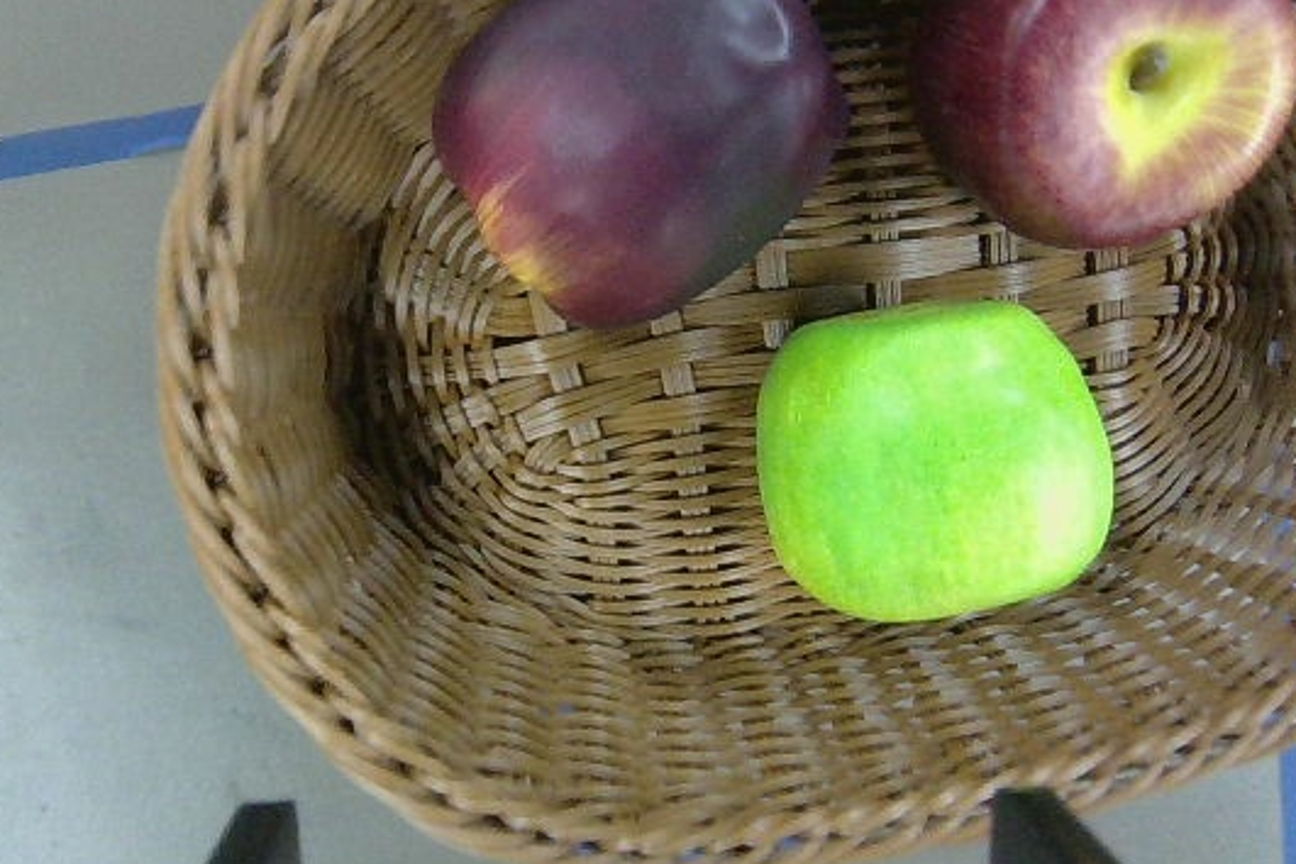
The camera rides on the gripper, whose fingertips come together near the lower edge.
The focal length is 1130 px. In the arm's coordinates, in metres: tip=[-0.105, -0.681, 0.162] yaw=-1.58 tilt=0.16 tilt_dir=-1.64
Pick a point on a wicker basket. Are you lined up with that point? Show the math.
Wicker basket: pixel (330, 557)
Where the gripper would land: (517, 574)
Gap right in the image ~ -0.047 m
Gap up in the image ~ 0.015 m
Image right, in the arm's axes = (cos(yaw), sin(yaw)) = (cos(-1.58), sin(-1.58)) = (-0.009, -1.000)
Image up, in the arm's axes = (-sin(yaw), cos(yaw)) = (1.000, -0.009)
Move = gap right * image right + gap up * image up = -0.047 * (-0.009, -1.000) + 0.015 * (1.000, -0.009) = (0.015, 0.047) m
Target = tip + move = (-0.105, -0.681) + (0.015, 0.047) = (-0.090, -0.634) m
Length of the move = sqrt(0.015**2 + 0.047**2) = 0.049 m
Lined up (within 0.02 m)? 0.049 >= 0.02, so no
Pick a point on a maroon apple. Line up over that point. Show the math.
Maroon apple: pixel (633, 113)
Where the gripper would land: (517, 574)
Gap right in the image ~ 0.017 m
Gap up in the image ~ 0.109 m
Image right, in the arm's axes = (cos(yaw), sin(yaw)) = (cos(-1.58), sin(-1.58)) = (-0.009, -1.000)
Image up, in the arm's axes = (-sin(yaw), cos(yaw)) = (1.000, -0.009)
Move = gap right * image right + gap up * image up = 0.017 * (-0.009, -1.000) + 0.109 * (1.000, -0.009) = (0.109, -0.018) m
Target = tip + move = (-0.105, -0.681) + (0.109, -0.018) = (0.004, -0.699) m
Length of the move = sqrt(0.109**2 + (-0.018)**2) = 0.110 m
Already lined up (within 0.02 m)? 0.110 >= 0.02, so no
